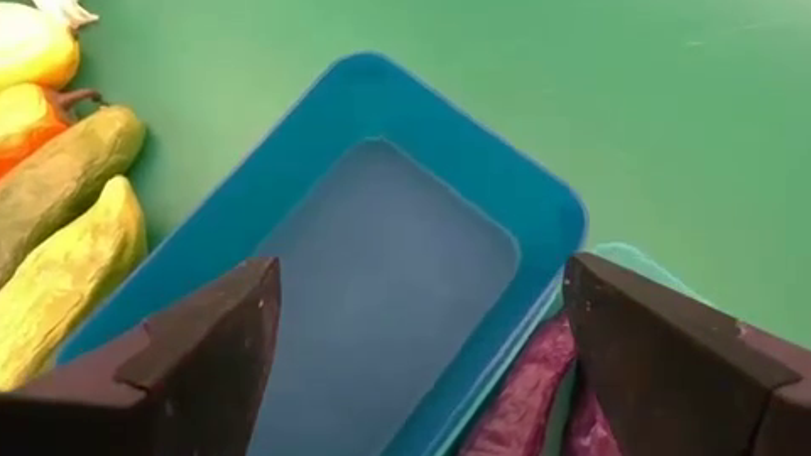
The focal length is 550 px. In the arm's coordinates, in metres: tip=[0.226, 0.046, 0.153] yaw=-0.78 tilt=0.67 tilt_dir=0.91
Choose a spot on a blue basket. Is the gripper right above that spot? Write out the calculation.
Blue basket: pixel (516, 208)
Where the gripper would land: (429, 320)
Offset right in the image ≈ 0.042 m
Offset up in the image ≈ 0.051 m
Image right, in the arm's axes = (cos(yaw), sin(yaw)) = (cos(-0.78), sin(-0.78)) = (0.711, -0.703)
Image up, in the arm's axes = (-sin(yaw), cos(yaw)) = (0.703, 0.711)
Move = offset right × image right + offset up × image up = 0.042 × (0.711, -0.703) + 0.051 × (0.703, 0.711) = (0.066, 0.007) m
Target = tip + move = (0.226, 0.046) + (0.066, 0.007) = (0.292, 0.053) m
Distance to move = √(0.066² + 0.007²) = 0.066 m
Lined up (within 0.02 m)? 0.066 ≥ 0.02, so no
